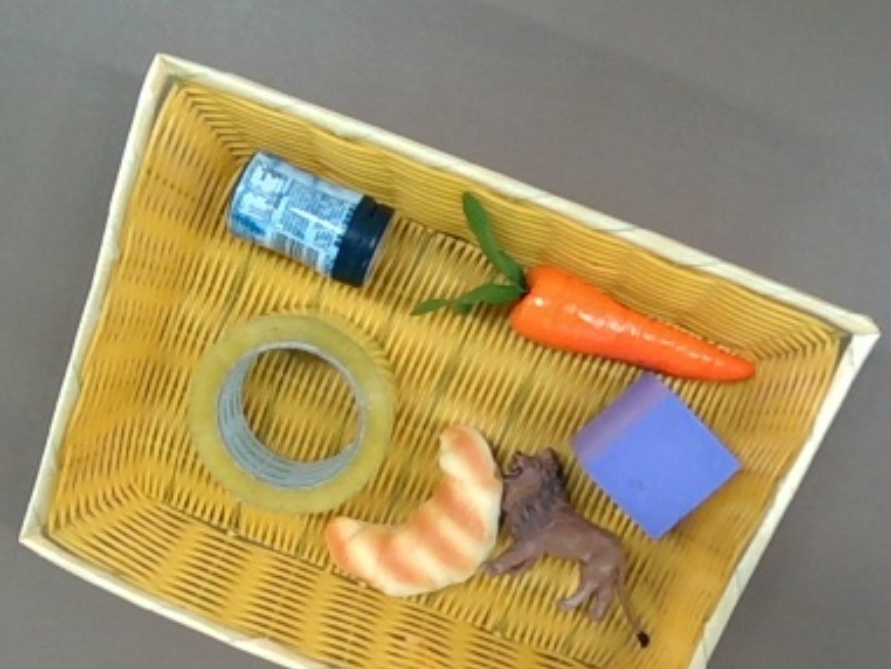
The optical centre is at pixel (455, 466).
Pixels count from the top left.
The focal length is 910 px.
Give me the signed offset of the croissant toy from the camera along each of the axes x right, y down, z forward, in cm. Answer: (-2.5, 3.5, 53.1)
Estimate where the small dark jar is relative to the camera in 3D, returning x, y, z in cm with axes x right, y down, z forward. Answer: (-7.6, -12.6, 46.5)
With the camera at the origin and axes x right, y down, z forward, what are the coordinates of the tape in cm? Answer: (-9.7, -3.2, 54.4)
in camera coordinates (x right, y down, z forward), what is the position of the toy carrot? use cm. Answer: (8.9, -7.9, 49.1)
